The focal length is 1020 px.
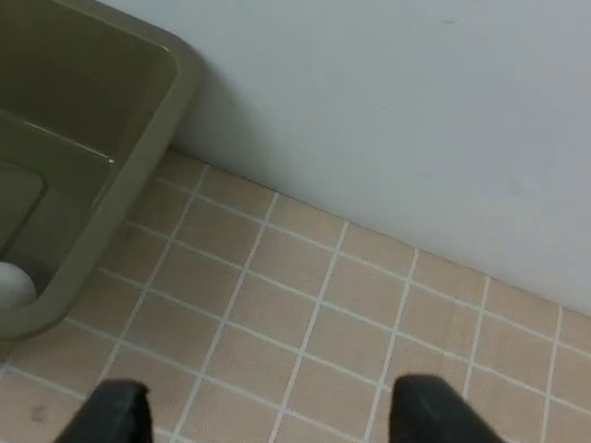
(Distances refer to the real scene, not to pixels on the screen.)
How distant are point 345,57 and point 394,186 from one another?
10.1cm

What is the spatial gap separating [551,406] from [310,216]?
185 mm

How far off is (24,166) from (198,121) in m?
0.112

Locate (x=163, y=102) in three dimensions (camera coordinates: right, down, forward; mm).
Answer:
(-73, -66, 560)

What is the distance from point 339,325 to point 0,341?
22.7cm

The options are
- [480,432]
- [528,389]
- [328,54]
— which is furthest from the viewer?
[528,389]

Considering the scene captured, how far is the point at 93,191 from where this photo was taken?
0.618 m

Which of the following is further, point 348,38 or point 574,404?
point 574,404

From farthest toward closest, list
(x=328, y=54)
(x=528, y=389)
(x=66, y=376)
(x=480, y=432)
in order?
(x=528, y=389) > (x=328, y=54) > (x=66, y=376) > (x=480, y=432)

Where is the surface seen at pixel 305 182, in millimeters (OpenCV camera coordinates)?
(6, -25, 656)

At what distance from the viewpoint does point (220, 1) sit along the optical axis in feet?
1.876

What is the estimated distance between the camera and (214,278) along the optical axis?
605mm

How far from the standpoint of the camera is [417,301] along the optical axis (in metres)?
0.638

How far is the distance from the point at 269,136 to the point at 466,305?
0.533 ft

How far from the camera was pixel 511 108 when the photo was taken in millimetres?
571

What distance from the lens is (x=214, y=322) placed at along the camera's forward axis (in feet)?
1.925

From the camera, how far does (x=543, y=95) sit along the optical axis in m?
0.559

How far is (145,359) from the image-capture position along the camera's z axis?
559 millimetres

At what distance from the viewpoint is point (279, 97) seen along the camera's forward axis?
0.611 metres

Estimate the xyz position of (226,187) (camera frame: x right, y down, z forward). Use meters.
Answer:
(-0.044, -0.022, 0.653)

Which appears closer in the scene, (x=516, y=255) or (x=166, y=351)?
(x=166, y=351)

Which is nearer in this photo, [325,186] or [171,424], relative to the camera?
[171,424]

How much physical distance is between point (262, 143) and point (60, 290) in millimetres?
215
